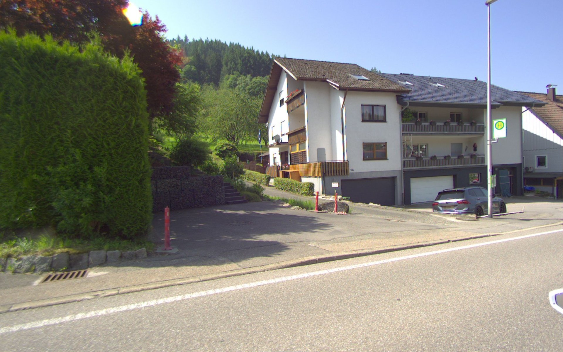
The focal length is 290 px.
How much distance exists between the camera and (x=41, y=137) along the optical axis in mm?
4887

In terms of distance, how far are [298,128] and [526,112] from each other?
2901 cm

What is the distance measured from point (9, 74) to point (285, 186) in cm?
1781

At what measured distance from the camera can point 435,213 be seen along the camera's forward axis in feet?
39.1

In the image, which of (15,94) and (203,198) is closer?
(15,94)

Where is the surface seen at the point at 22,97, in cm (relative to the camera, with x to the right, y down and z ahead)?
(-428, -126, 473)

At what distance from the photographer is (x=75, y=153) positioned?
197 inches

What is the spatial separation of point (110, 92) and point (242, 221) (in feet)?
15.7

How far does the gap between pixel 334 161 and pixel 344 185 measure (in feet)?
6.89

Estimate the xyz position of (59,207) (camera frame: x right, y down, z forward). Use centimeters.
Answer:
(-378, 48, 485)

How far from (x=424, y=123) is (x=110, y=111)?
23422 millimetres

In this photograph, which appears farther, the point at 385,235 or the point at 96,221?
the point at 385,235

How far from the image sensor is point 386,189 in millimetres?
22831

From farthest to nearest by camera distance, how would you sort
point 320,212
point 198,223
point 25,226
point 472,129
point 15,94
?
point 472,129 > point 320,212 > point 198,223 > point 25,226 > point 15,94

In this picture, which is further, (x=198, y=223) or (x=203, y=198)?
(x=203, y=198)

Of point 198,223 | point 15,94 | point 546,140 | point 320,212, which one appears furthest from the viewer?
point 546,140

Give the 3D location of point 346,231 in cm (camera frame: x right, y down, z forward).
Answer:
(158, 130, 729)

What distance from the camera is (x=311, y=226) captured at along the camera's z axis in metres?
7.76

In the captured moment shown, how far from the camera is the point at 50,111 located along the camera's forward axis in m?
4.93

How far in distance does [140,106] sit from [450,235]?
7688mm

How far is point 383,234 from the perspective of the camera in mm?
7053

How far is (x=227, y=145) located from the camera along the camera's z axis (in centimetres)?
3836

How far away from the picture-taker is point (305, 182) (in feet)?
64.4
